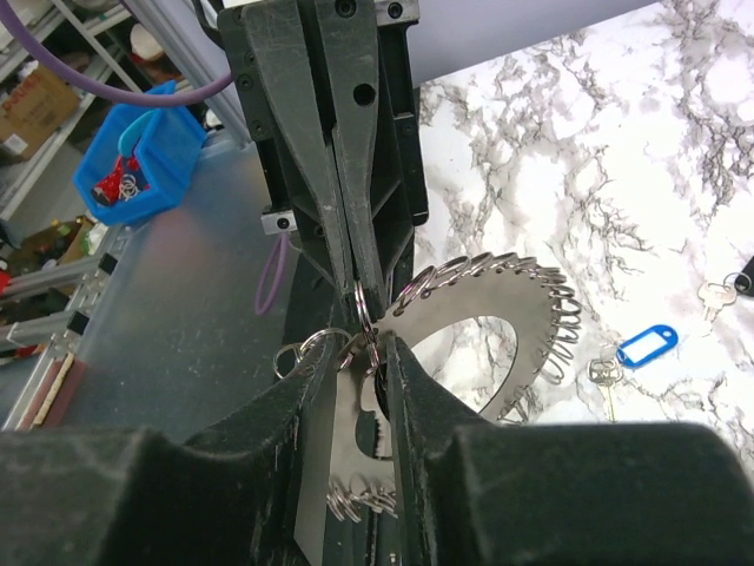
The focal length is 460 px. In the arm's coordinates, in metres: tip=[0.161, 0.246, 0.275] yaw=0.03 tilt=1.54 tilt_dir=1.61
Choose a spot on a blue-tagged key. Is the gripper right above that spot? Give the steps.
Blue-tagged key: at (646, 346)
Going straight down, the gripper lands at: (377, 365)
Offset right in the image ≈ 0.134 m
Offset up in the image ≈ 0.107 m
Image right, in the arm's axes = (cos(yaw), sin(yaw)) = (cos(0.03), sin(0.03)) = (1.000, 0.030)
Image up, in the arm's axes = (-sin(yaw), cos(yaw)) = (-0.030, 1.000)
Move = offset right × image right + offset up × image up = 0.134 × (1.000, 0.030) + 0.107 × (-0.030, 1.000) = (0.131, 0.111) m
Target = tip + move = (0.161, 0.246) + (0.131, 0.111) = (0.292, 0.357) m
Length of the move = √(0.131² + 0.111²) = 0.172 m
Lined up (within 0.02 m)? 0.172 ≥ 0.02, so no
